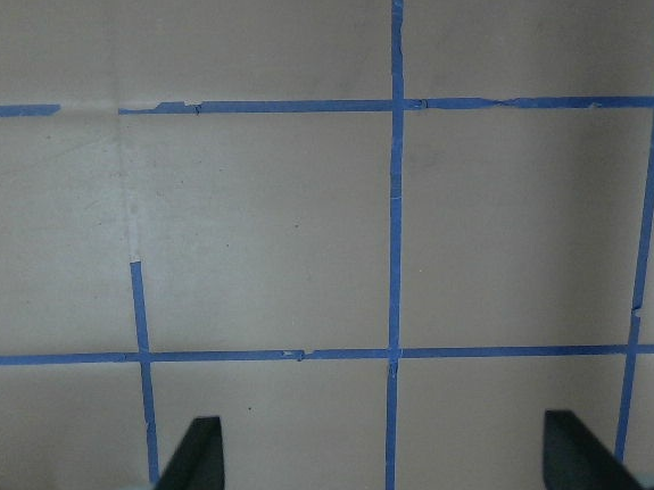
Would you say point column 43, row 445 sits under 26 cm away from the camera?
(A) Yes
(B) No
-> (B) No
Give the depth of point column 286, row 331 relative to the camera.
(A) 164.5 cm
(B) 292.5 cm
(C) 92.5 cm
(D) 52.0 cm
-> (D) 52.0 cm
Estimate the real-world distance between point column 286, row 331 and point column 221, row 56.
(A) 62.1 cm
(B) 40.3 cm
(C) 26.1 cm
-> (C) 26.1 cm
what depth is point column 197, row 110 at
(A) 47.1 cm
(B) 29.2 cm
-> (A) 47.1 cm
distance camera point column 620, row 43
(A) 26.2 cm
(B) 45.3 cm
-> (B) 45.3 cm
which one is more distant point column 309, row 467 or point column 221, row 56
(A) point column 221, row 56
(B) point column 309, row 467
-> (B) point column 309, row 467
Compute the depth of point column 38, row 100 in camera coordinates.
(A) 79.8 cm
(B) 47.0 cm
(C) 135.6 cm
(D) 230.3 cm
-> (B) 47.0 cm
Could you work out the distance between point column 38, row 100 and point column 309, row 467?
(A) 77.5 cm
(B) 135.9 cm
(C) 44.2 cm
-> (C) 44.2 cm
